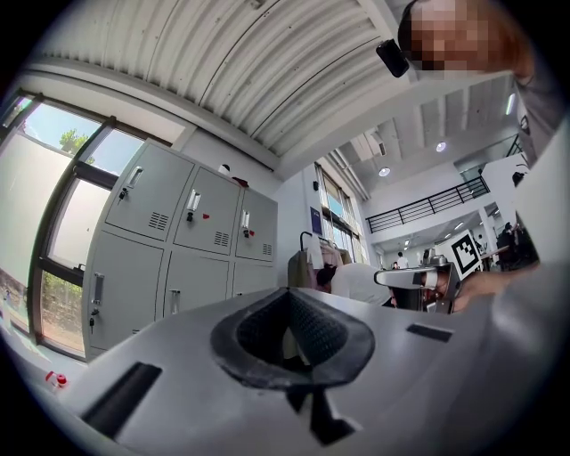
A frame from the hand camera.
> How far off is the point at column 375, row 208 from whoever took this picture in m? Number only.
4.62
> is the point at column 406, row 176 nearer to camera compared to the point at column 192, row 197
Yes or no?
No.
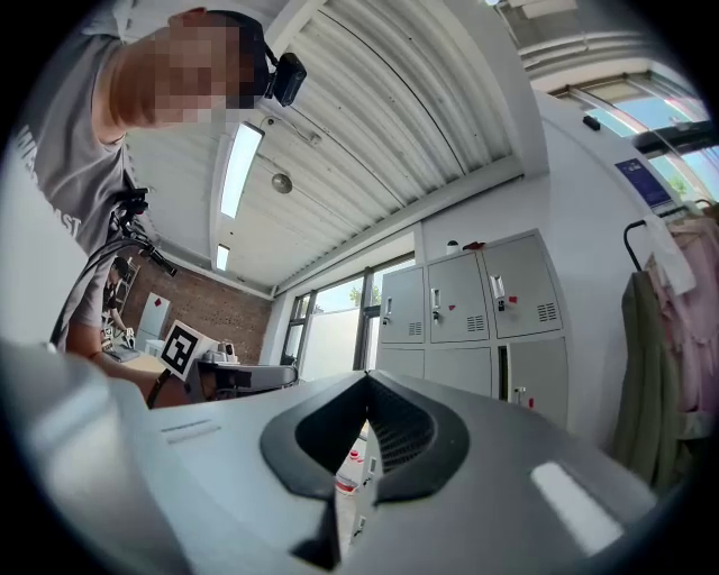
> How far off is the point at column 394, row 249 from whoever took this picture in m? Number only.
2.09
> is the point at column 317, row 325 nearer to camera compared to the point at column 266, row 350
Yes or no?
Yes.
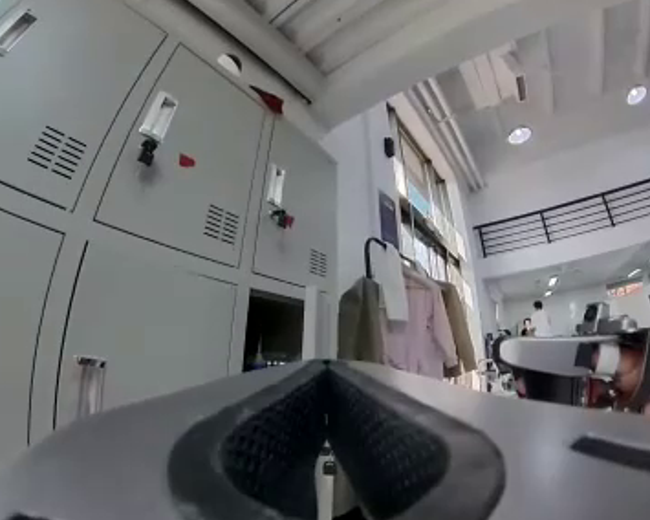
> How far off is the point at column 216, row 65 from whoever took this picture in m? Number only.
0.51
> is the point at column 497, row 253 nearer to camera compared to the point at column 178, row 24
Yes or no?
No.
